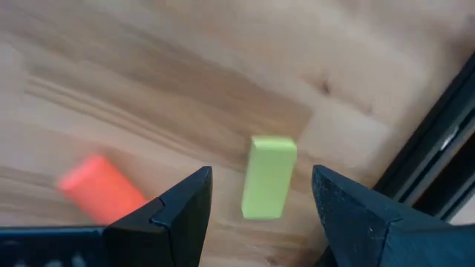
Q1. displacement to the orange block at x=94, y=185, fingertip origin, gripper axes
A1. left 0.105 meters / down 0.028 meters / forward 0.035 meters

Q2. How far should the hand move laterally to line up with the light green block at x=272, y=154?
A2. right 0.009 meters

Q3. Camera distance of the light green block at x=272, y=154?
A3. 0.160 meters

